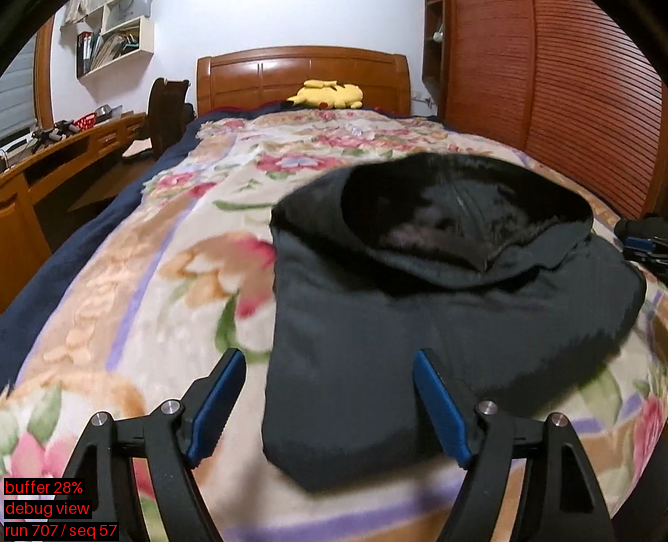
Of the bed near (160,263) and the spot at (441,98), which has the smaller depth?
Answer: The bed near (160,263).
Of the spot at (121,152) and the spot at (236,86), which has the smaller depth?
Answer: The spot at (121,152).
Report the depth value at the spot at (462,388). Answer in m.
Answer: 0.08 m.
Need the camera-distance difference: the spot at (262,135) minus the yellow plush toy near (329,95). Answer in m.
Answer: -0.39 m.
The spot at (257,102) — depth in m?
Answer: 1.41 m.
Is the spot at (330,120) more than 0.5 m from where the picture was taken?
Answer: Yes.
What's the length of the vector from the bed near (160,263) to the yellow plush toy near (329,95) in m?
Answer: 1.48 m.
